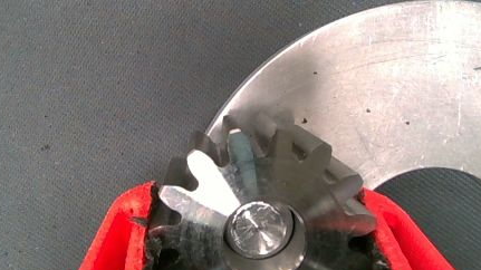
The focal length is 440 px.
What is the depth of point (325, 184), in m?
0.079
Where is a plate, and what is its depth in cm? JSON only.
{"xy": [406, 78], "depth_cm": 10.9}
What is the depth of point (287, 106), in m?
0.108
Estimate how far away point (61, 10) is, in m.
0.117
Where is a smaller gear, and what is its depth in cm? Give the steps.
Pixel: (261, 250)
Endpoints: (153, 217), (350, 245)
Size in pixels = sqrt((350 - 153)^2 + (245 - 217)^2) = 199 px
Actual size: about 3.7 cm
Depth = focal length * actual size / size in pixels = 440 * 3.7 / 199 = 8.2 cm
